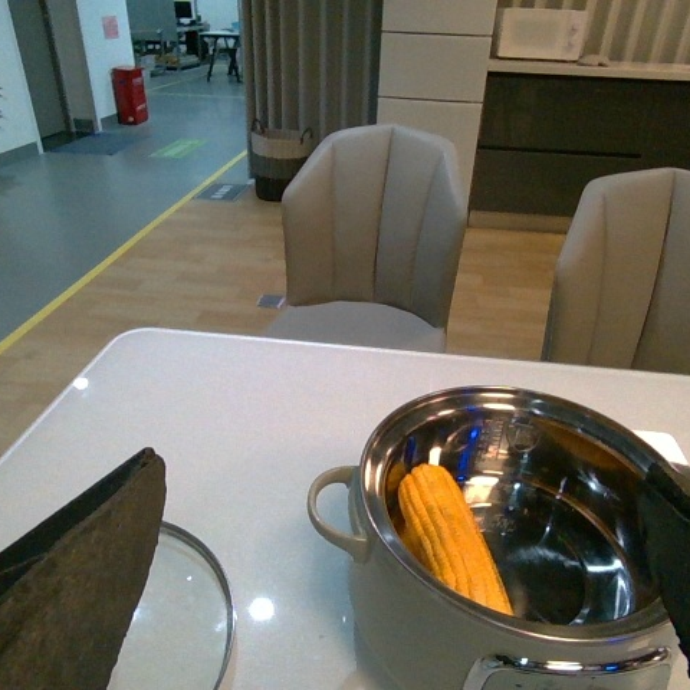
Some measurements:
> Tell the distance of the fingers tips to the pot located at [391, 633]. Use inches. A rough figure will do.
13 inches
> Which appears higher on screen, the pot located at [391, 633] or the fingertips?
The fingertips
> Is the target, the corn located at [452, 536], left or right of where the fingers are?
Right
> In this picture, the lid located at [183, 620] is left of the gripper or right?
Left
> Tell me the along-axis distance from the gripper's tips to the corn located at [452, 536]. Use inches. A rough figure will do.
8 inches
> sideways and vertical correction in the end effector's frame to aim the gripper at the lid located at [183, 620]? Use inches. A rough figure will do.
5 inches to the left, then 13 inches down
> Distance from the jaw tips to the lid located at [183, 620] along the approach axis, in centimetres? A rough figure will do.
21 centimetres
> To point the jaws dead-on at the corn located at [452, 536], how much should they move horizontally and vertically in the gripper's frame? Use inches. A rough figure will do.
3 inches to the right, then 9 inches down
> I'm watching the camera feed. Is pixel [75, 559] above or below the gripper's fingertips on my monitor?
Below
